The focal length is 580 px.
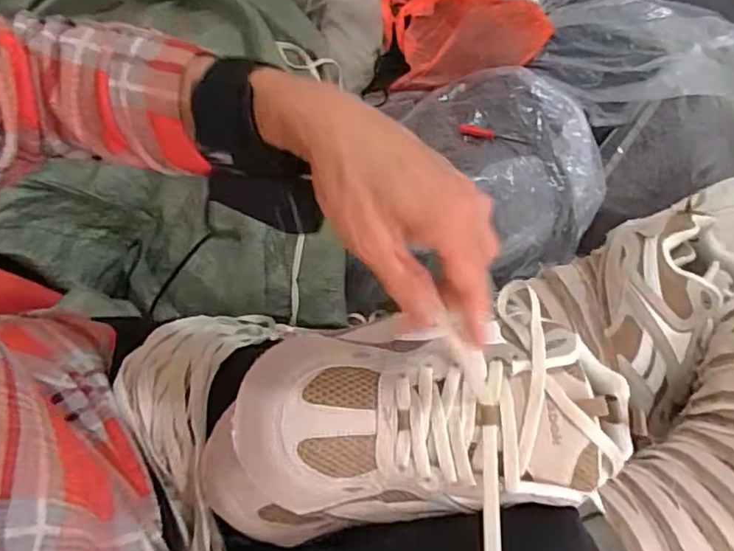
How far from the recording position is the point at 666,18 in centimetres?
86.4

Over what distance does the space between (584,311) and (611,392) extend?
169mm

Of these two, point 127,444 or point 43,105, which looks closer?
point 43,105

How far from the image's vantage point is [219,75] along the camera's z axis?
0.926 feet

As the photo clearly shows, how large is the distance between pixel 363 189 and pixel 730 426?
376 millimetres

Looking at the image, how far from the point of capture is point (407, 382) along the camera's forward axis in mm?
345

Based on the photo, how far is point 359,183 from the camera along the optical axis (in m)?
0.25

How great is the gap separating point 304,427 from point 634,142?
698 millimetres

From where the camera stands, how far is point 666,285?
1.582ft

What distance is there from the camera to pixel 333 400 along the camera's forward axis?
33.3 cm

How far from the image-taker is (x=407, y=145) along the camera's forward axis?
26.6 cm

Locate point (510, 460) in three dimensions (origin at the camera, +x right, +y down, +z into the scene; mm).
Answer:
(82, 103, 333)

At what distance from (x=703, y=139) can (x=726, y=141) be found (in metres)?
0.13

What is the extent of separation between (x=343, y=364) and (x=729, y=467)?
31.1 centimetres

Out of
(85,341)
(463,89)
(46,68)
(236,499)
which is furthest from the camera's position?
(463,89)

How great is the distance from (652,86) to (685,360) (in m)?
0.49

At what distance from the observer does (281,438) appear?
0.33 meters

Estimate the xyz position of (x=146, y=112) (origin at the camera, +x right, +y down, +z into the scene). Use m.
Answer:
(-0.112, -0.084, 0.300)

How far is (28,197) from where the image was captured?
2.386 ft

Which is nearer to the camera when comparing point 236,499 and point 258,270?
point 236,499

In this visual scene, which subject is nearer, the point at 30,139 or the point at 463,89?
the point at 30,139

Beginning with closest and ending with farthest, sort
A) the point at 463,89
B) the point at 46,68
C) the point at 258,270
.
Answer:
the point at 46,68, the point at 258,270, the point at 463,89

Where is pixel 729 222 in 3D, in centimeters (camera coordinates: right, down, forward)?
(46.7, -6.8, 71.1)
